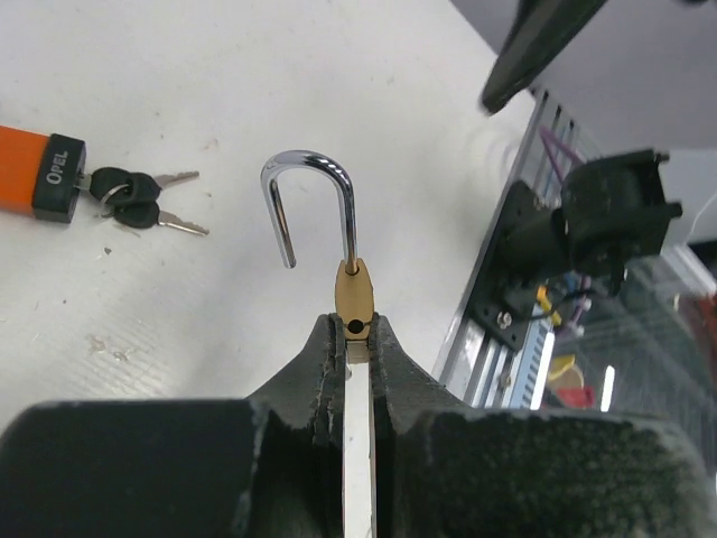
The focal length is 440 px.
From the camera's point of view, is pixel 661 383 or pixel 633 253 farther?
pixel 661 383

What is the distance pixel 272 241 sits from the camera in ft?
1.01

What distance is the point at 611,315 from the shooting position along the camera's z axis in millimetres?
537

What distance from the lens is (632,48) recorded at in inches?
21.18

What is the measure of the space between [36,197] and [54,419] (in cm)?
23.5

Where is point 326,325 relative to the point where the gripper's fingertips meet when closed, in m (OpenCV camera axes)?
(-0.010, -0.003, -0.019)

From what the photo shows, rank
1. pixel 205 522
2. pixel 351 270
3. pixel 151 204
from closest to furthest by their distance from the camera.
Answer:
1. pixel 205 522
2. pixel 351 270
3. pixel 151 204

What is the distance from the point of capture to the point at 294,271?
0.31 m

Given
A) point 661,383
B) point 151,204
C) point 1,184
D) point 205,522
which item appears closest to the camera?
point 205,522

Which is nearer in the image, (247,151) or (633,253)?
(247,151)

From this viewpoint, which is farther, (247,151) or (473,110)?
(473,110)

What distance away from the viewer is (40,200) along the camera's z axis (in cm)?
21.8

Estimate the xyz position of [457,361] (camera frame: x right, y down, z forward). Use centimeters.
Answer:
(8.4, 7.5, 37.4)

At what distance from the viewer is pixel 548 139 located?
574 mm

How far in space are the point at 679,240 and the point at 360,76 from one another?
299mm

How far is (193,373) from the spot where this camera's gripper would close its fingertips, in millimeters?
147

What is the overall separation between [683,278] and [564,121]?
0.33 metres

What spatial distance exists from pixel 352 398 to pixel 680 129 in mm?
589

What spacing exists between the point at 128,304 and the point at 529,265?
337mm

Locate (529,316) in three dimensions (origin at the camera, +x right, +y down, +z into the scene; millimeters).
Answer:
(166, 42, 427)

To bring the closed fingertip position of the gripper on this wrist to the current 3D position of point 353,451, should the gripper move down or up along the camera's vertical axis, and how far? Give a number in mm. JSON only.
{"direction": "down", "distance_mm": 101}

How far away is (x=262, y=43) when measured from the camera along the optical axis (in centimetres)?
35.5

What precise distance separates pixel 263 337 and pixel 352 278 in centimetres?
15.3

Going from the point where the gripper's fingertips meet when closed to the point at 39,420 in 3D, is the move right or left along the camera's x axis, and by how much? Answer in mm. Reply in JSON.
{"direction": "left", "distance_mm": 24}

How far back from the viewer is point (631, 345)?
543mm

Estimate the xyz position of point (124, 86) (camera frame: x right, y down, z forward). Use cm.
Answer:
(-15.2, -12.1, 28.1)

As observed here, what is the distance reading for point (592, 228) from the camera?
0.34 m
